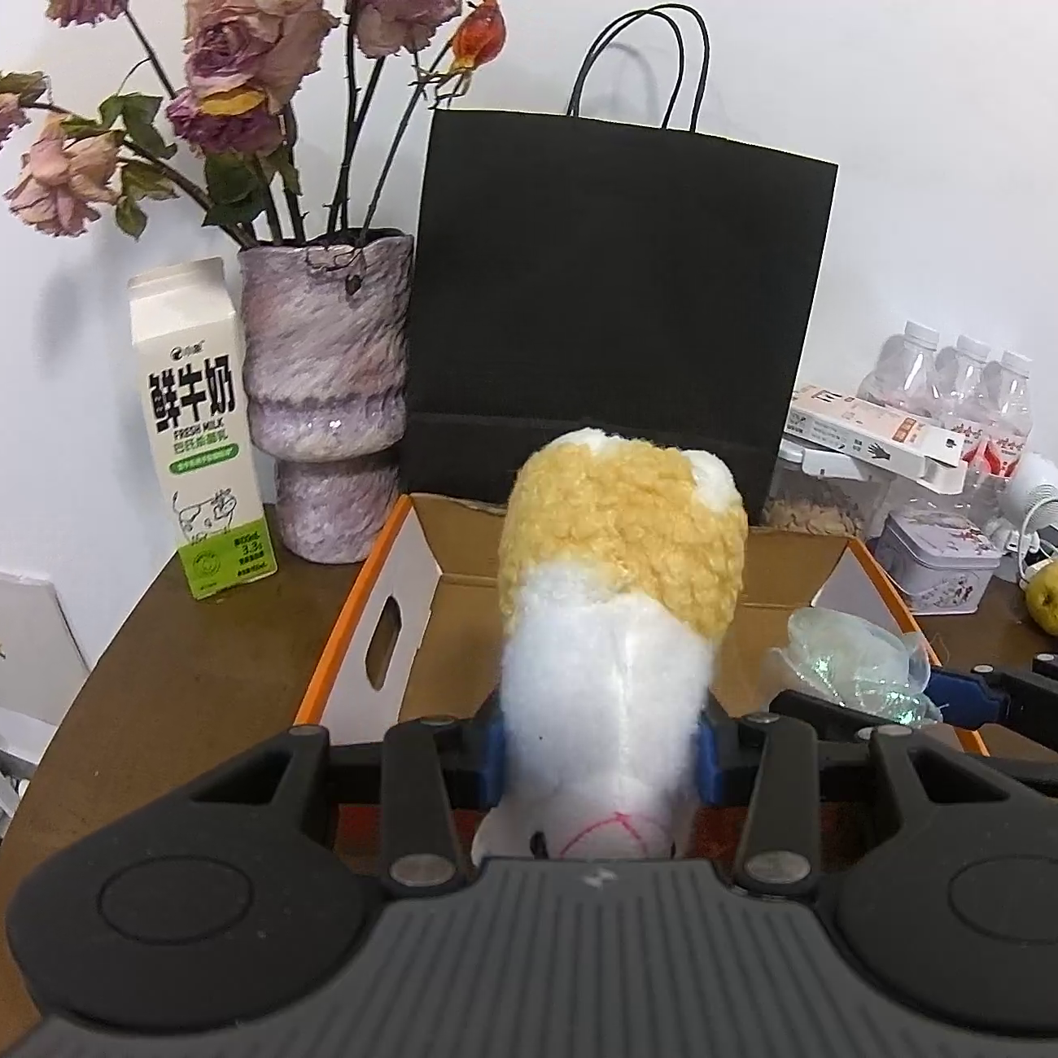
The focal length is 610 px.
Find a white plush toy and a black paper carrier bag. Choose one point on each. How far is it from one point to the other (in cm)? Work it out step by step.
White plush toy: at (625, 538), depth ≈ 12.3 cm
Black paper carrier bag: at (611, 277), depth ≈ 34.5 cm
Gap in the image plane ≈ 16.1 cm
Depth gap = 34.5 − 12.3 = 22.2 cm
Total distance = √(gap in the image plane² + depth gap²) = √(16.1² + 22.2²) = 27.4 cm
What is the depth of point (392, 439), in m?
0.401
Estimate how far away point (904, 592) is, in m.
0.462
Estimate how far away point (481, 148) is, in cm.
30.2
